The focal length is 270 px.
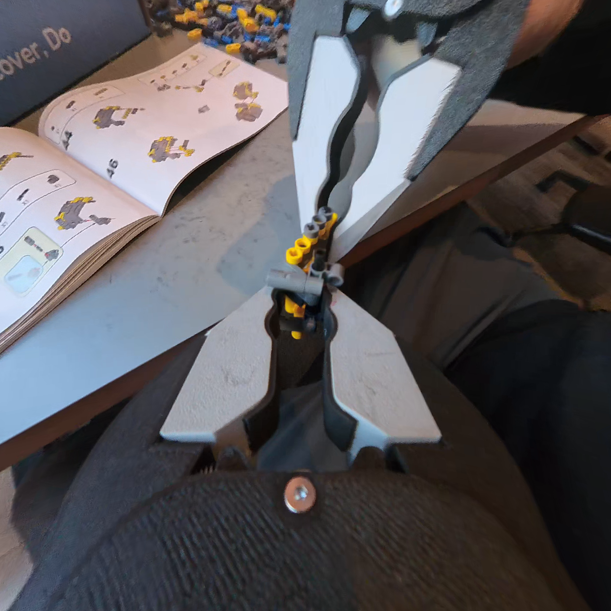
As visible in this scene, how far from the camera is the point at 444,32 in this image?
0.352 ft

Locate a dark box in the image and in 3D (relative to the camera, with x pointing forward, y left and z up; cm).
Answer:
[38,54], at (20.2, 20.3, 18.9)

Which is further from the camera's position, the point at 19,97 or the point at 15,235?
the point at 19,97

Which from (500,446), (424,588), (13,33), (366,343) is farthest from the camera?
(13,33)

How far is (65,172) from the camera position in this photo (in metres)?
0.17

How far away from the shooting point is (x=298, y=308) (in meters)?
0.13

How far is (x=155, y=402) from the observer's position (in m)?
0.07

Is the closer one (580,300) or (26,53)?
(26,53)

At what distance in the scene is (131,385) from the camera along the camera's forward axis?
0.15 metres

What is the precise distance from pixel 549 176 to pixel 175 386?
159.6cm

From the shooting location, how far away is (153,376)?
15.3 cm

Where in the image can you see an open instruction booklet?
(123, 146)

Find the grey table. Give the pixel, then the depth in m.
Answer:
(209, 249), 0.176 m

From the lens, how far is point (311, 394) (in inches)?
8.34

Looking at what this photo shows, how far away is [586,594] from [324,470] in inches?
5.39

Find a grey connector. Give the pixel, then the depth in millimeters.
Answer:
(291,280), 111 millimeters

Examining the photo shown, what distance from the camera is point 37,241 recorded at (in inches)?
6.01

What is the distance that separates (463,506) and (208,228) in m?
0.19

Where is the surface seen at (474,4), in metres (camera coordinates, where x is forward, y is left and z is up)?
(0.095, -0.059, 0.104)

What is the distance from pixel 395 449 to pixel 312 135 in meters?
0.14

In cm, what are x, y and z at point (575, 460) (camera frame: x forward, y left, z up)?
(11.5, -11.6, -6.7)

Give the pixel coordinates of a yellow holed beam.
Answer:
(303, 247)
